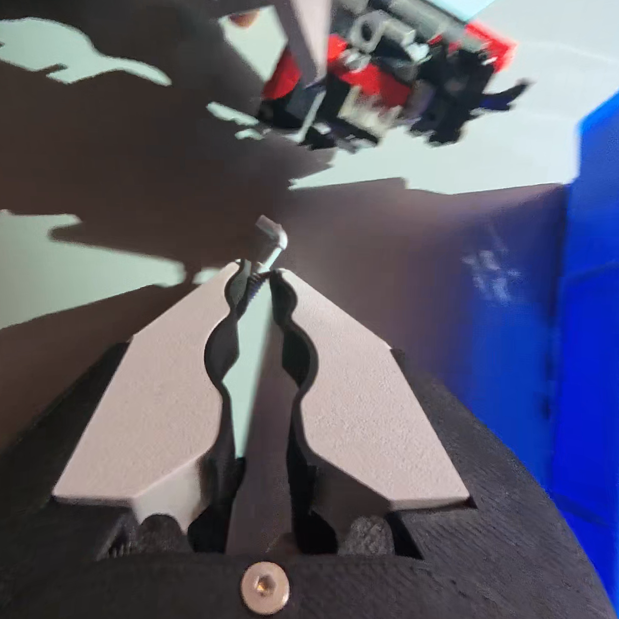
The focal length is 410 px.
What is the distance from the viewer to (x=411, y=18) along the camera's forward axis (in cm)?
12.6

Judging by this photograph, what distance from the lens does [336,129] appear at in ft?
0.450

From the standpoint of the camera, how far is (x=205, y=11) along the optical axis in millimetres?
146

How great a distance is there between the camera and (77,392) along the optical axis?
0.077 m

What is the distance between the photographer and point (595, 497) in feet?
0.434

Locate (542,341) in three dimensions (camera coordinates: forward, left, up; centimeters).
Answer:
(18.5, -9.6, -1.3)

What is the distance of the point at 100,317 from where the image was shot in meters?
0.152

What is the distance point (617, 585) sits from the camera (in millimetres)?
121

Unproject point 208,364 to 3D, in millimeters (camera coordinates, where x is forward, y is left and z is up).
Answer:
(89, 23, -12)

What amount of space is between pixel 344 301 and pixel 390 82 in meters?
0.080

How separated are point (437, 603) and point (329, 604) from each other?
13 millimetres

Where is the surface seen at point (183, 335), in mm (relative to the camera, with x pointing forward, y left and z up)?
(96, 31, -6)

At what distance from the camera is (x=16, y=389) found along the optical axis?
0.143m

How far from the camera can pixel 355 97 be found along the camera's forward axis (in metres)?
0.133
